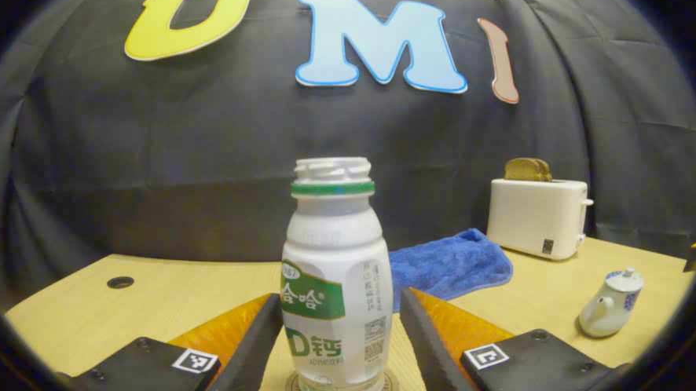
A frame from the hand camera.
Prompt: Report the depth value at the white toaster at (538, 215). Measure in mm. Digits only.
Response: 365

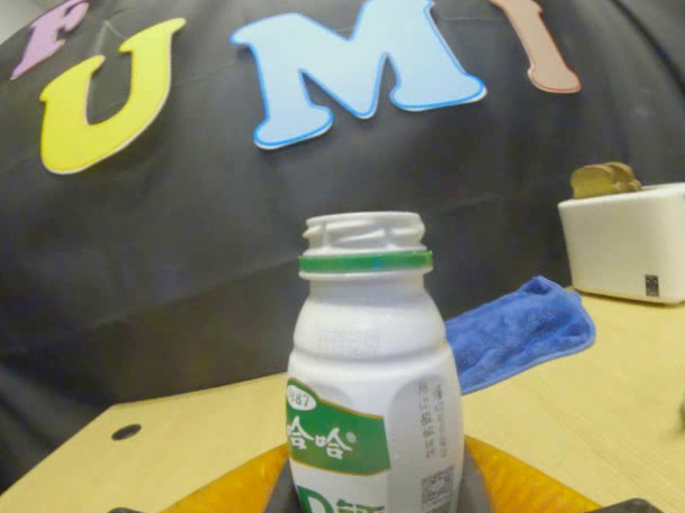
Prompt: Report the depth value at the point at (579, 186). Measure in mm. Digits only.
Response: 471

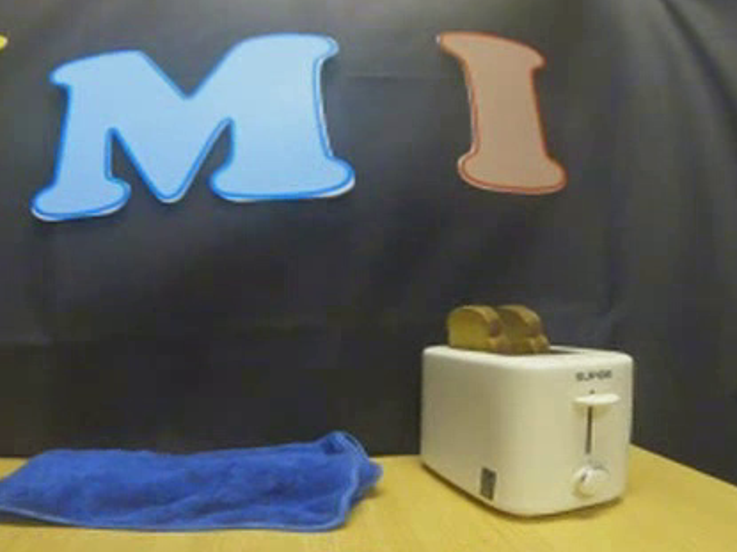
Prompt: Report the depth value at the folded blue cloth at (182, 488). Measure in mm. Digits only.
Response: 417

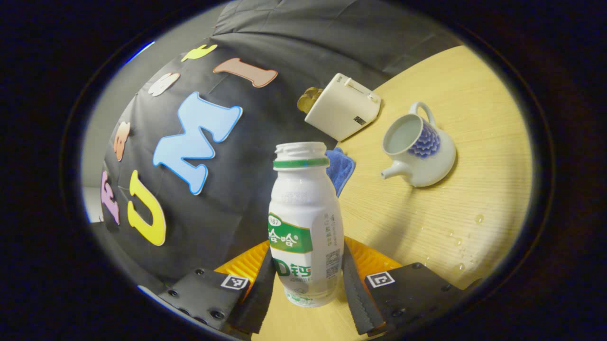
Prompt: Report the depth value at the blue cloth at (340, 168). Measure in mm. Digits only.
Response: 410

